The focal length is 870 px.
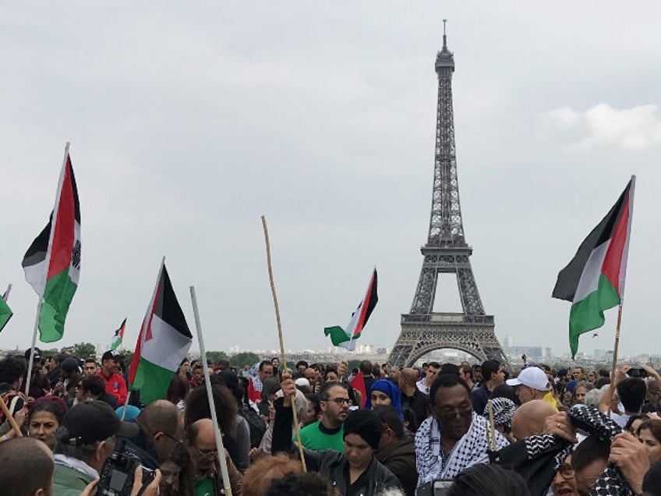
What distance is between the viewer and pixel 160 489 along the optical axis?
4.32m

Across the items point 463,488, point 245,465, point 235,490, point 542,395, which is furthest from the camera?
point 542,395

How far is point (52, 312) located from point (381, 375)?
7806 mm

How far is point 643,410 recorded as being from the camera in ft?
28.3

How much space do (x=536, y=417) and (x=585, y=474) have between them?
3.40 ft

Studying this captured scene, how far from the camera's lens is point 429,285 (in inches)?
2726

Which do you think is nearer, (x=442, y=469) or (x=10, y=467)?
(x=10, y=467)

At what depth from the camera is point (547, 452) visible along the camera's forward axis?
4.14 metres

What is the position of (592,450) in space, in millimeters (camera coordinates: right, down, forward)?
(1211, 934, 4004)

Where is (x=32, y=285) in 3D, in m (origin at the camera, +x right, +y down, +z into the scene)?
(-3.00, 0.38, 8.74)

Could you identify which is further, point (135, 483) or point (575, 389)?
point (575, 389)

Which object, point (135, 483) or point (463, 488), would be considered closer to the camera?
point (463, 488)

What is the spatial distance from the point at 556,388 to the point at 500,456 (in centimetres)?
1185

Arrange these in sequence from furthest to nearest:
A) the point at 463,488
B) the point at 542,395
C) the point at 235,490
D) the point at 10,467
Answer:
the point at 542,395 → the point at 235,490 → the point at 10,467 → the point at 463,488

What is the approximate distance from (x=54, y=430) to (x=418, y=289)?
63.4 meters

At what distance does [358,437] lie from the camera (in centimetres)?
546

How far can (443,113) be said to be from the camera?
72.1 metres

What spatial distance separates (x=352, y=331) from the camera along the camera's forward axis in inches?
623

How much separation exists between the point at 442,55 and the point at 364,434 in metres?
72.1

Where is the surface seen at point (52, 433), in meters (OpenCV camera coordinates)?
(-1.80, 1.20, 5.62)

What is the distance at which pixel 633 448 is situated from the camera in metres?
3.44

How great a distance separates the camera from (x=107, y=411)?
4.97 meters

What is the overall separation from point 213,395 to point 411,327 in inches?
2411
